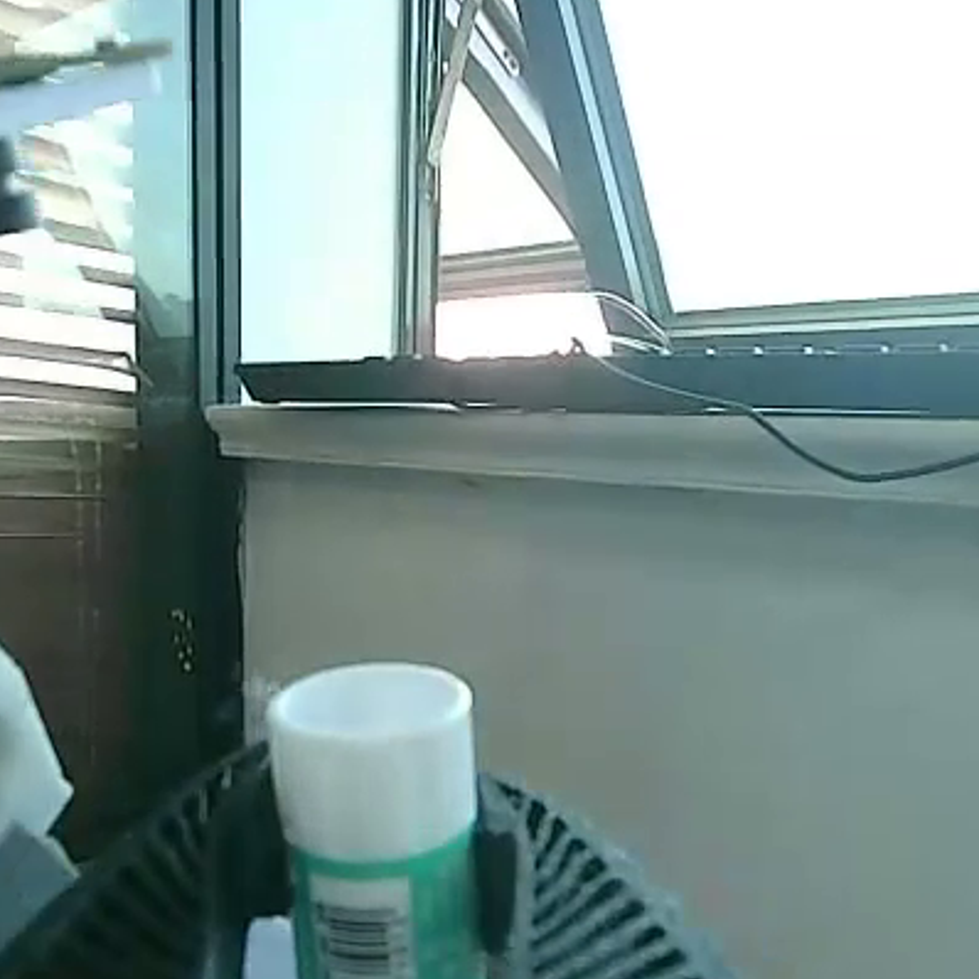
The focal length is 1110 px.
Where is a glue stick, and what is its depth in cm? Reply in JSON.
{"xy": [375, 965], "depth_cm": 11.4}
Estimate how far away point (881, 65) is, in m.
0.694
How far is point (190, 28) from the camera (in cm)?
64.1
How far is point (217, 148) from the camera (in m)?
0.653
